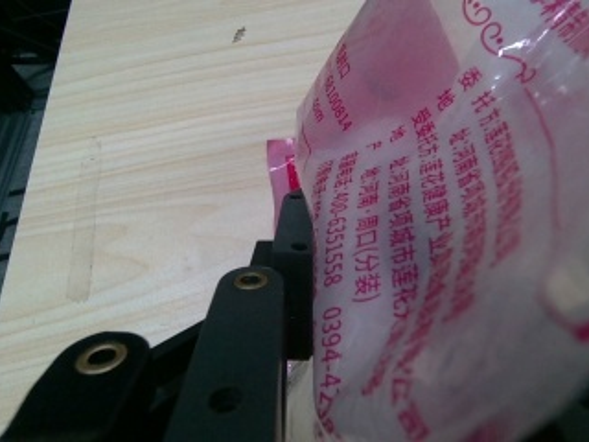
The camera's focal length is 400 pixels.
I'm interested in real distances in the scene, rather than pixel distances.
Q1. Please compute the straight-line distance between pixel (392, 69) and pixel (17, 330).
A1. 15.9 cm

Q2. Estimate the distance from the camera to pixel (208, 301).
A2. 15.0 cm

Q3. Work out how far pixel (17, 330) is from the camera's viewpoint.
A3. 15.4 cm

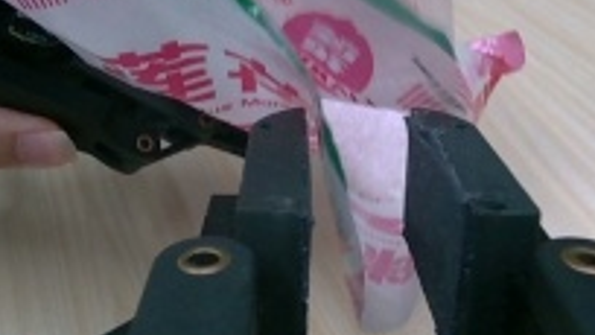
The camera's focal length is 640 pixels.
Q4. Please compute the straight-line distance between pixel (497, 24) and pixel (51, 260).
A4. 25.0 cm

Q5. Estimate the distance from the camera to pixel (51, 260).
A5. 27.2 cm

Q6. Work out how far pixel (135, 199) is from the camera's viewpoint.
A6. 28.8 cm

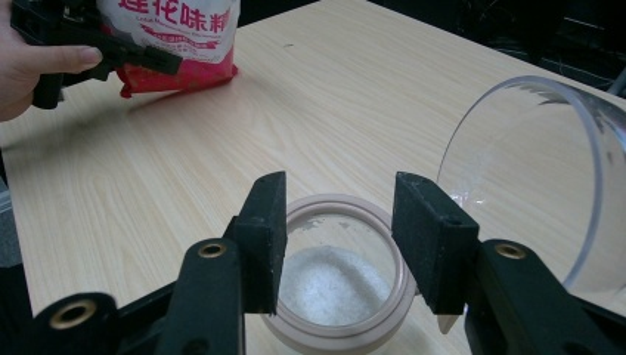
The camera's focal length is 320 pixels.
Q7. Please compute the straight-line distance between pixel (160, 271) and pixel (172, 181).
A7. 9.5 cm

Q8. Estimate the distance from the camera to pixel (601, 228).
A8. 7.1 cm

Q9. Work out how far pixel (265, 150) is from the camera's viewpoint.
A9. 33.5 cm

